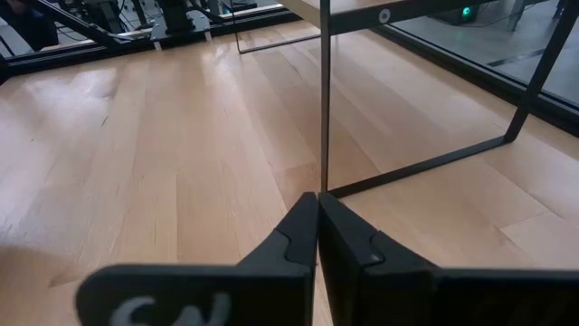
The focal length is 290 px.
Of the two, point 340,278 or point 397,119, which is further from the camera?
point 397,119

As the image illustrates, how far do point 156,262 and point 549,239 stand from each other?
286mm

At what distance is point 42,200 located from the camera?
290 mm

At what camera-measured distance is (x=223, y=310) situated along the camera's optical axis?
0.112 feet

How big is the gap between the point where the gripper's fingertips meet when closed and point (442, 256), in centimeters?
14.0

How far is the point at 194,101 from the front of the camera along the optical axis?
0.418 metres

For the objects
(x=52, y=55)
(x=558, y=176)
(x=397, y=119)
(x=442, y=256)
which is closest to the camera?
(x=442, y=256)

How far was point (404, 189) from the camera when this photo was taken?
25.2 cm

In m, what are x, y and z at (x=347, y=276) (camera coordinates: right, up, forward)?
(0.013, -0.026, 0.068)

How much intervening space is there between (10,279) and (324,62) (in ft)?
0.932

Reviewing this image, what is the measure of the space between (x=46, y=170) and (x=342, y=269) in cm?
38.6

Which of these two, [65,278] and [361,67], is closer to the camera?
[65,278]

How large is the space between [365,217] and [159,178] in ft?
0.673

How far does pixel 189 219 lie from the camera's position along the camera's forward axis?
0.251m

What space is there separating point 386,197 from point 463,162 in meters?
0.088

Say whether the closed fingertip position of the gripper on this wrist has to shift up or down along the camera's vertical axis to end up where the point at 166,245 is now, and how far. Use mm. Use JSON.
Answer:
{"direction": "down", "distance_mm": 47}

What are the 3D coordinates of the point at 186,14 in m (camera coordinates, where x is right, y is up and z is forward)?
(-0.226, 0.324, 0.631)

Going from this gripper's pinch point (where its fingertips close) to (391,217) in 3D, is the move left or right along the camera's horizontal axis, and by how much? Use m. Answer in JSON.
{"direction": "right", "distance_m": 0.069}

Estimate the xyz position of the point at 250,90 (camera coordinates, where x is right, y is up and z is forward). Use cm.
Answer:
(-5.9, 10.8, 42.7)

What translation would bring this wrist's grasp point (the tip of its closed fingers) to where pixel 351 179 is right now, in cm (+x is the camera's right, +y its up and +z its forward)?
(4.5, 0.4, 15.8)

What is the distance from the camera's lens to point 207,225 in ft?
0.802

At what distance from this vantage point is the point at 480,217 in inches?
8.73

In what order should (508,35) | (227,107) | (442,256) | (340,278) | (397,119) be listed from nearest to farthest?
(340,278) < (442,256) < (397,119) < (227,107) < (508,35)

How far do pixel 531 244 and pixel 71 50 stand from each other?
2.707ft

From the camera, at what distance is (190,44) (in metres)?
0.625

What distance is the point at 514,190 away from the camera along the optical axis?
0.239m

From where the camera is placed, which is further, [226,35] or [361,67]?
[226,35]
